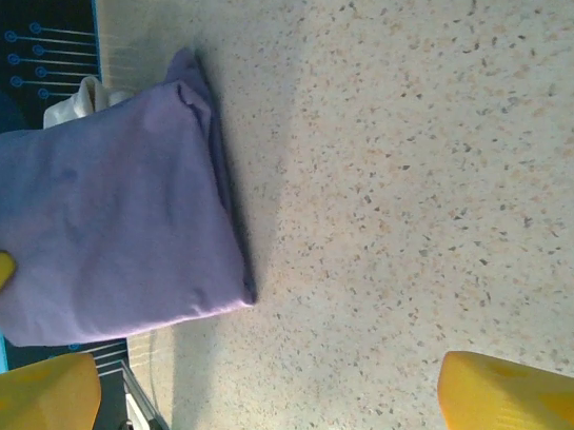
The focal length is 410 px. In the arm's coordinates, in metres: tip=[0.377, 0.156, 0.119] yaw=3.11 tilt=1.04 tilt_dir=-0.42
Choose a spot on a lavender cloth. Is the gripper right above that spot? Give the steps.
Lavender cloth: at (106, 204)
Spot straight below the gripper: (518, 292)
Error right in the image ≈ -0.264 m
Error up in the image ≈ 0.020 m
Image right, in the arm's axes = (cos(yaw), sin(yaw)) = (cos(3.11), sin(3.11)) = (-1.000, 0.032)
Image up, in the arm's axes = (-sin(yaw), cos(yaw)) = (-0.032, -1.000)
Move = error right × image right + error up × image up = -0.264 × (-1.000, 0.032) + 0.020 × (-0.032, -1.000) = (0.263, -0.028) m
Goal = tip + move = (0.377, 0.156) + (0.263, -0.028) = (0.640, 0.128) m
Distance to move = √(0.263² + (-0.028)²) = 0.264 m
Lined up (within 0.02 m)? 0.264 ≥ 0.02, so no
